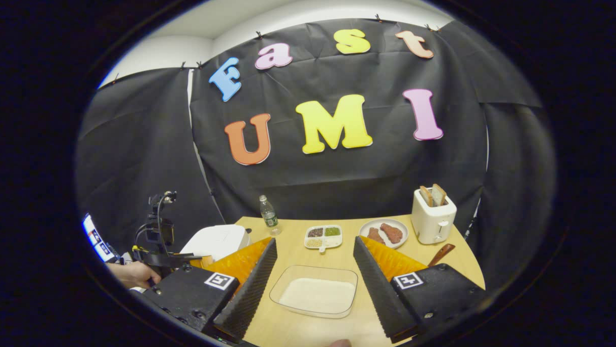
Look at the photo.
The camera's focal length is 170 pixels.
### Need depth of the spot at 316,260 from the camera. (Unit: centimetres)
Depth: 50.3 centimetres.

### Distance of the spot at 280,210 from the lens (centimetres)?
90.4 centimetres or so.

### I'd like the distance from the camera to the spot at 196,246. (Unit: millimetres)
Depth: 421 millimetres.

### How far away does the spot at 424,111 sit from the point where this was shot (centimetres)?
Close to 59.5 centimetres.

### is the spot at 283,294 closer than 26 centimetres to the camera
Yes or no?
No.

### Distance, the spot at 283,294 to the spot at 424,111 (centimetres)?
Around 100.5 centimetres.

